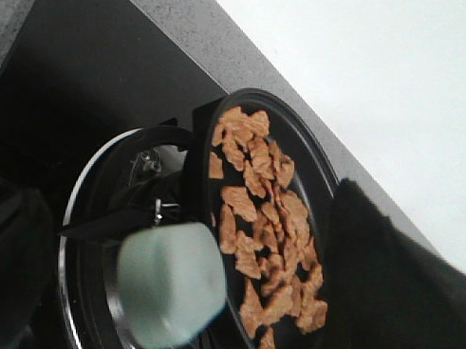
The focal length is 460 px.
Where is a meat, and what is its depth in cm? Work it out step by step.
Location: (234, 195)
Opposite edges: (230, 186), (248, 221)
Apparent size = sqrt((248 - 230)**2 + (221 - 186)**2) = 39 px
Actual size ~ 2.2 cm
Depth = focal length * actual size / apparent size = 460 * 2.2 / 39 = 25.9 cm
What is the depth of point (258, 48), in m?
0.514
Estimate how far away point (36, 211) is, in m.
0.097
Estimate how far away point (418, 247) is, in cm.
8.5
